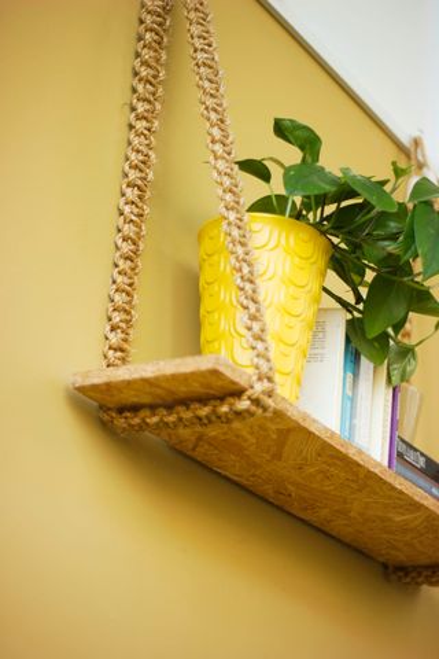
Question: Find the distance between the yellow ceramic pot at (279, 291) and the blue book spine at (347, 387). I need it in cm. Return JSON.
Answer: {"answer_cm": 16.3}

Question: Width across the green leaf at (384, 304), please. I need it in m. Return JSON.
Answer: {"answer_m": 0.047}

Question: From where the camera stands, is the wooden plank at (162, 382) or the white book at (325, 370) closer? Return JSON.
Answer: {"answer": "wooden plank"}

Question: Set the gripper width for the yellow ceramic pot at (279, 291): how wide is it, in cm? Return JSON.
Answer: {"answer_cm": 12.6}

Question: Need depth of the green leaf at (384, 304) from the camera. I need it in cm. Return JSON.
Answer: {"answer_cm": 167.1}

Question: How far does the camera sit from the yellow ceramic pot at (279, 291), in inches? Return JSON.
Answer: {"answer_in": 62.7}

